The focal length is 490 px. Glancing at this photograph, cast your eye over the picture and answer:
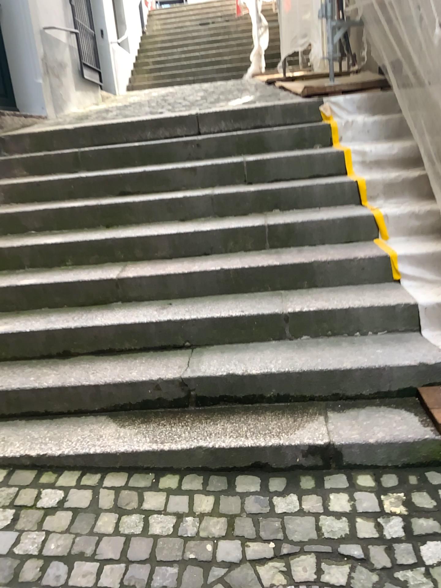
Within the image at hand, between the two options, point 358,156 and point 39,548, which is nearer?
point 39,548

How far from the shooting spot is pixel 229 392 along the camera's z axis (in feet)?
7.41

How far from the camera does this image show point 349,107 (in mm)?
3652

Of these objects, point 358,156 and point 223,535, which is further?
point 358,156

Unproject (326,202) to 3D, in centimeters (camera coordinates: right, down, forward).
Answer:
(66, -53, 306)

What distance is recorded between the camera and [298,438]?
2.00 meters

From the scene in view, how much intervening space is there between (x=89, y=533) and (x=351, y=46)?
3.90 m

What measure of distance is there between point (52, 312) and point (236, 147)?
72.7 inches

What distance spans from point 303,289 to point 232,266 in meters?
0.42

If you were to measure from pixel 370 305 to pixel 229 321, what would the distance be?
692 mm

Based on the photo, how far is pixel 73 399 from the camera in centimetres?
232

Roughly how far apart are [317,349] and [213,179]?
1603 millimetres

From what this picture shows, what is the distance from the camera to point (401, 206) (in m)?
2.94

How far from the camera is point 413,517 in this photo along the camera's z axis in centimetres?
172

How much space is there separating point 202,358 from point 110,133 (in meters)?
2.32

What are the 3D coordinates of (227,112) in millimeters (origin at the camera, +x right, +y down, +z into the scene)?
(60, -1332, 3746)

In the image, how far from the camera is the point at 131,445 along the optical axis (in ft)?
6.79

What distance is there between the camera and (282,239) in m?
2.91

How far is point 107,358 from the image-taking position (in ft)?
8.13

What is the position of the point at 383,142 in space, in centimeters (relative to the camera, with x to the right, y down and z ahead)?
(113, -100, 338)

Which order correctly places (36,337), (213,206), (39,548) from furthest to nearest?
(213,206) > (36,337) > (39,548)

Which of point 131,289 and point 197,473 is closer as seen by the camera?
point 197,473

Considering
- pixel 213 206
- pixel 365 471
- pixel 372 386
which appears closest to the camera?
pixel 365 471
